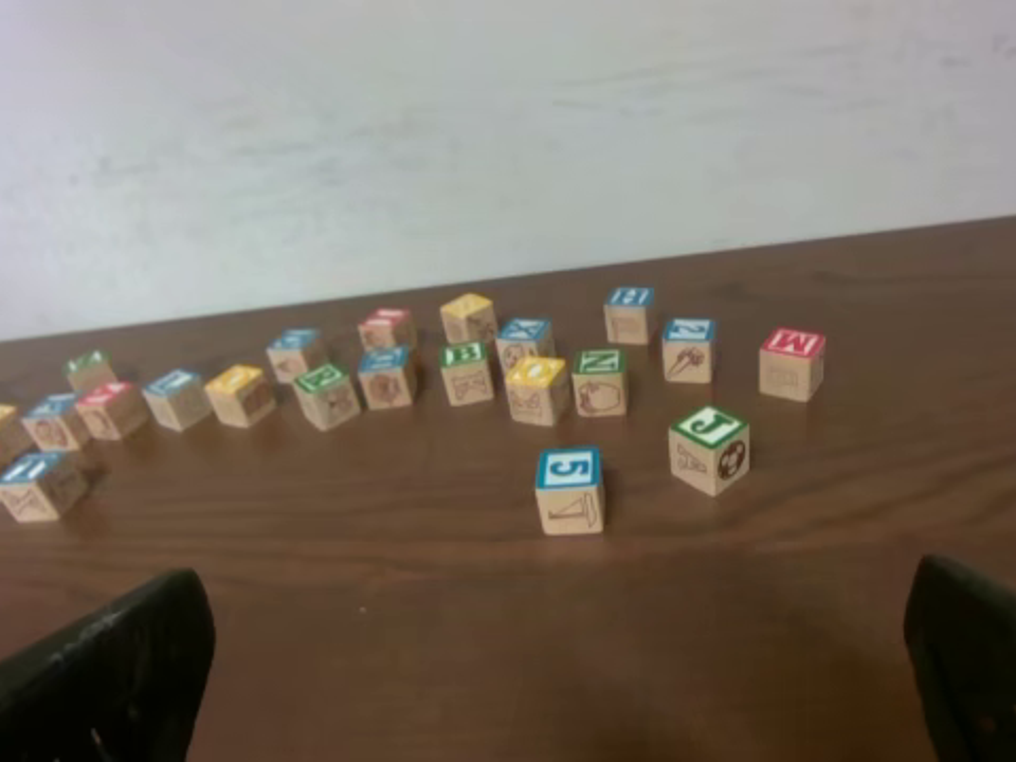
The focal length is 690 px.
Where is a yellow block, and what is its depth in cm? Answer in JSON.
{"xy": [536, 371], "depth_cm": 41.4}
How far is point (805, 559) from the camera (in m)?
0.30
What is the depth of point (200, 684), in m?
0.09
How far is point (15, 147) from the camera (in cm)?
57.8
